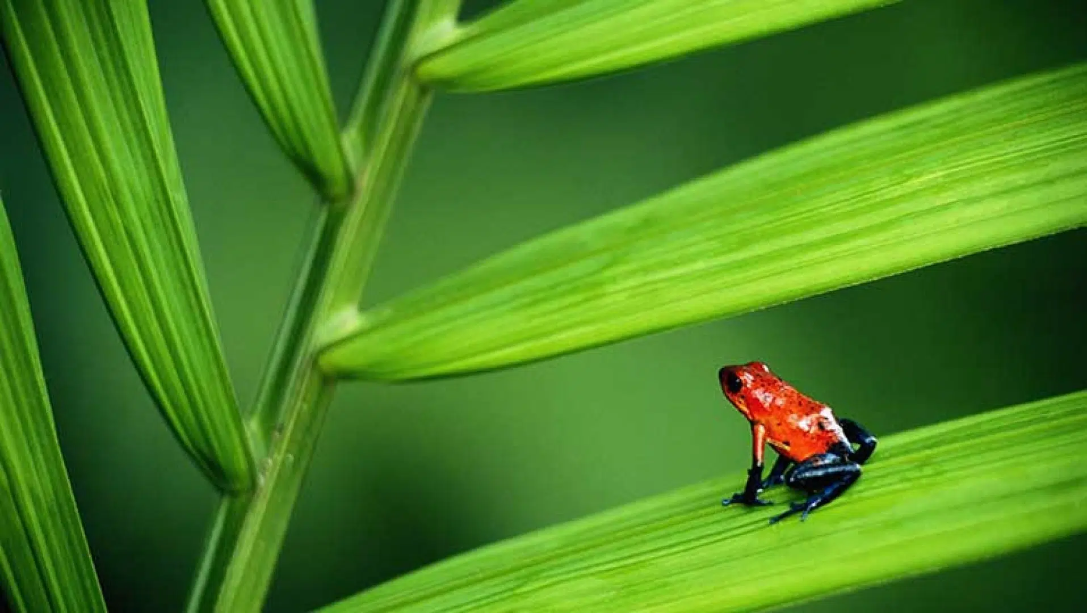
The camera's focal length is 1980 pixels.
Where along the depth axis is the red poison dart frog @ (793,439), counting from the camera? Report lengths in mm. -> 235
